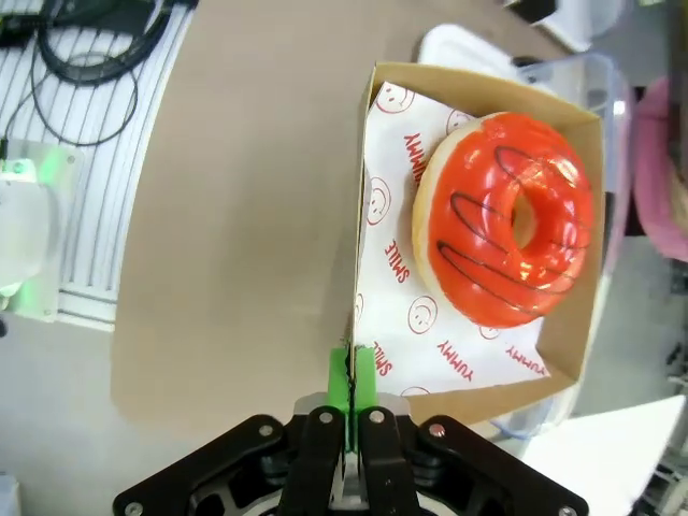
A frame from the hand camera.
The spot at pixel (x=588, y=276) appears at a camera distance of 21.5 cm.
Of the spot at pixel (x=263, y=58) and the spot at pixel (x=555, y=102), the more distant from the viewpoint is the spot at pixel (x=263, y=58).
Comparing the spot at pixel (x=62, y=493) with the spot at pixel (x=184, y=104), the object at greater depth is the spot at pixel (x=62, y=493).
The spot at pixel (x=658, y=253) is at a depth of 230.0 cm.
The depth of the spot at pixel (x=188, y=353) is 38.6 cm.
